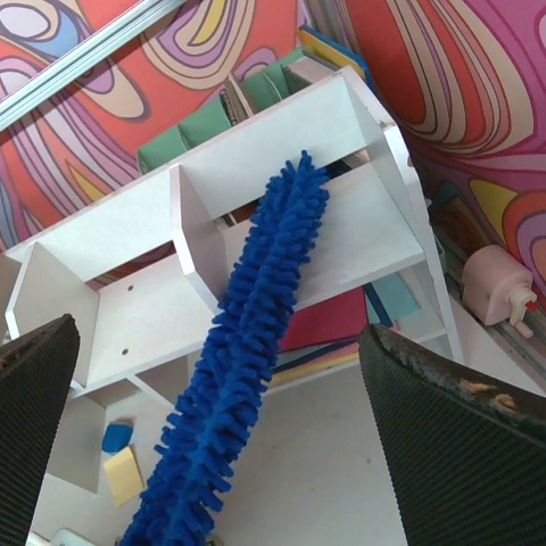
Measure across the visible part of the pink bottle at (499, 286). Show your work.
Physical size ≈ 9.3 cm
Opposite edges: (494, 324), (504, 250)
Apparent size = √((504 − 494)² + (324 − 250)²) = 75 px
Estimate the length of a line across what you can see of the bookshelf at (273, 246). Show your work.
Physical size ≈ 38.9 cm
Opposite edges: (7, 313), (425, 209)
Apparent size = √((425 − 7)² + (313 − 209)²) = 431 px
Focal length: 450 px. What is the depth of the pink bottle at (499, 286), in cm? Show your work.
Depth = focal length × physical size ÷ apparent size = 450 × 9.3 ÷ 75 = 55.8 cm
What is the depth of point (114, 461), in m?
0.712
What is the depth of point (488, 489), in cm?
7.8
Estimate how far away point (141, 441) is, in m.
0.723
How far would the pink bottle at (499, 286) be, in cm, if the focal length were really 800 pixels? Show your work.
Depth = focal length × physical size ÷ apparent size = 800 × 9.3 ÷ 75 = 99.2 cm
